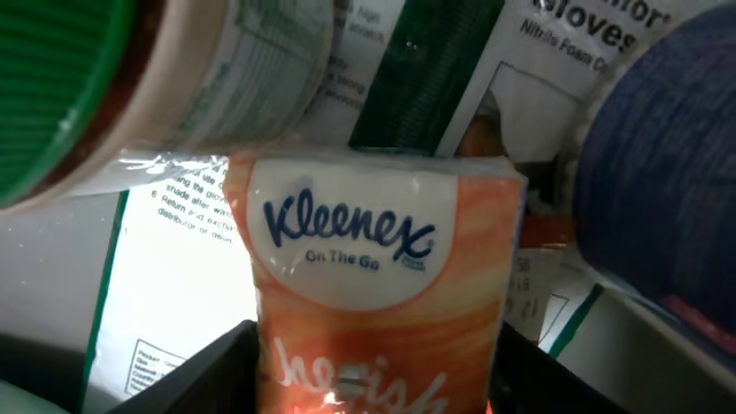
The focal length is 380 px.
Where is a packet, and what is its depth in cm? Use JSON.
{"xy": [380, 234], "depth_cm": 6.4}
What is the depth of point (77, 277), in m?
0.114
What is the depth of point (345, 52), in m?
0.086
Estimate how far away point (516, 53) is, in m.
0.084
